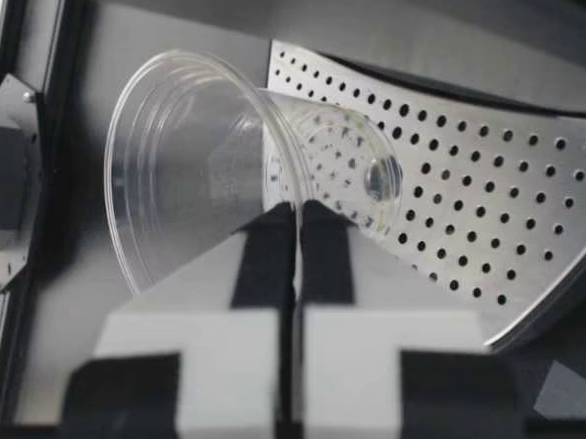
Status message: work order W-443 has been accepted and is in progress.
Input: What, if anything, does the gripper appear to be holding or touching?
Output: The gripper appears to be holding a clear plastic cup by its rim.
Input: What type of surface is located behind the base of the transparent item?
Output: A metal panel perforated with round holes is behind it.
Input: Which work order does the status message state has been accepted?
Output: W-443
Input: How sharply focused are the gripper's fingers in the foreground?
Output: They are blurry.
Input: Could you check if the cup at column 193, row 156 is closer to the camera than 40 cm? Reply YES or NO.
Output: YES
